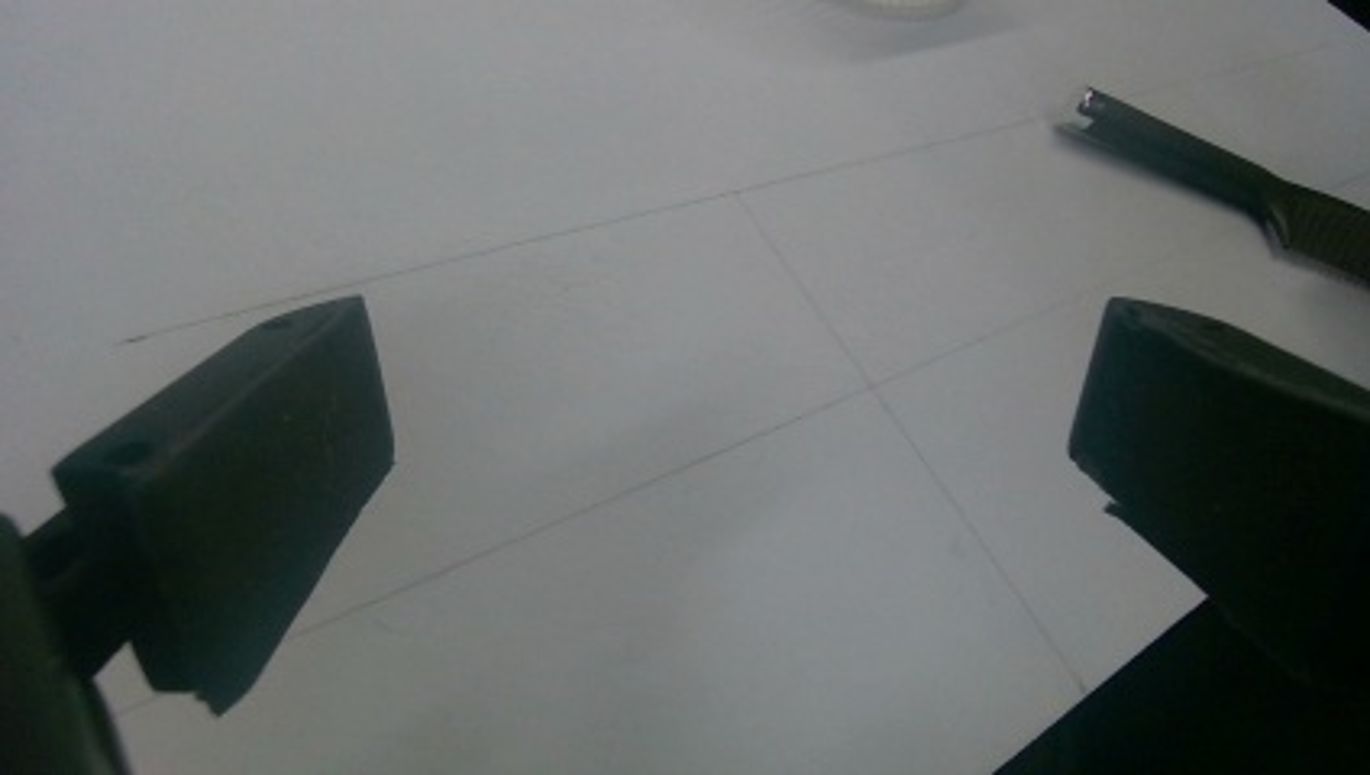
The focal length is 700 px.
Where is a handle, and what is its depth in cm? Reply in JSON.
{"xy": [1116, 124], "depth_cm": 33.3}
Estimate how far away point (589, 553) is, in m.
0.183
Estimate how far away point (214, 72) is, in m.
0.237
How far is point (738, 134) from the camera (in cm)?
28.6
